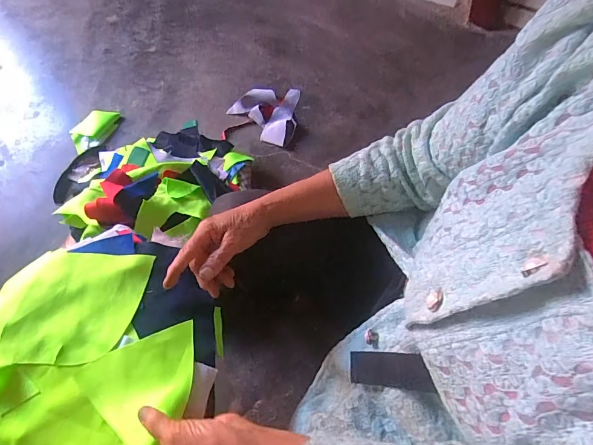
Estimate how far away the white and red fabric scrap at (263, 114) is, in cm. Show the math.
Edges: (226, 112), (294, 112)
Physical span ≈ 20.6 cm
Span in the image = 294 - 226 = 68 px
Focal length ≈ 380 px
Distance = focal length × physical span / span in the image = 380 × 20.6 / 68 = 115.1 cm
